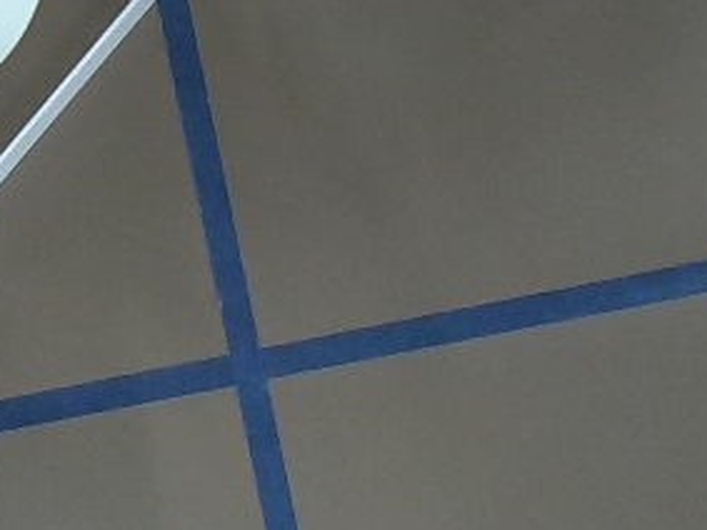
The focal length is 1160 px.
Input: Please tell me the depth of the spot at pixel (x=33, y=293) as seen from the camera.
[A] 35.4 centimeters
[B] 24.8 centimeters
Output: [A] 35.4 centimeters
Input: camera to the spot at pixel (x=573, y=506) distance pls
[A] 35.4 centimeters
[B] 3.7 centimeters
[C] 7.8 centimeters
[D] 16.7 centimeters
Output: [A] 35.4 centimeters
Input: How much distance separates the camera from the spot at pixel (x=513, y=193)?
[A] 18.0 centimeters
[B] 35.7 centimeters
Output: [B] 35.7 centimeters
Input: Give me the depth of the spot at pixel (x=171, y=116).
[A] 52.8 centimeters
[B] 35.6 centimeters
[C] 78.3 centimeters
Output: [B] 35.6 centimeters
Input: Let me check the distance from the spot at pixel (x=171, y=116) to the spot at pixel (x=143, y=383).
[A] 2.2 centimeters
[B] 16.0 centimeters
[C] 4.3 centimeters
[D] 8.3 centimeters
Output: [D] 8.3 centimeters
